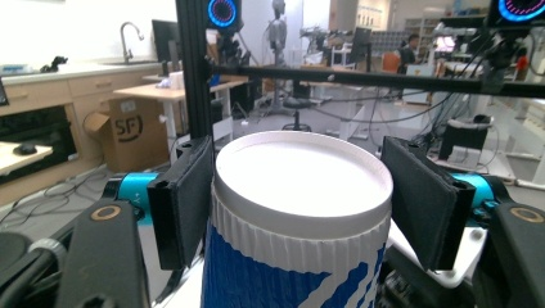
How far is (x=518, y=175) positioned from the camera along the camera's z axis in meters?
2.356

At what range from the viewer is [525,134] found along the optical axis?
2.550 meters

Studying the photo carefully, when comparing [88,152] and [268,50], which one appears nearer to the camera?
[88,152]

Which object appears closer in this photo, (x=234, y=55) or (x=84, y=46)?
(x=234, y=55)

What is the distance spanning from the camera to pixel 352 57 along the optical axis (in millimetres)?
2545

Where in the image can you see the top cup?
(302, 193)

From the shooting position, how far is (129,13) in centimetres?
276.0

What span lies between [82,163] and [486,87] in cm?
271.2

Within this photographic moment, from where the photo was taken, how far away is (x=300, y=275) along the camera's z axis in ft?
0.234

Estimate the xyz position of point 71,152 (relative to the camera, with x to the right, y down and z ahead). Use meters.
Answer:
(-1.653, -0.014, 2.273)

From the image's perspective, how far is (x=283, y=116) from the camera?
4016 mm

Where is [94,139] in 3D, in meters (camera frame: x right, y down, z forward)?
(-1.523, -0.124, 2.371)

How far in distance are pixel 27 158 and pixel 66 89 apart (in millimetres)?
1257

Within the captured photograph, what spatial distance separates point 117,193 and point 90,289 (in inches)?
1.56

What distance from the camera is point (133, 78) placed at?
2596mm

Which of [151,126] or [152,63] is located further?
[152,63]

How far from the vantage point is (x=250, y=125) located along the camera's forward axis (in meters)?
3.622

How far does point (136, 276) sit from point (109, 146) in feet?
8.491
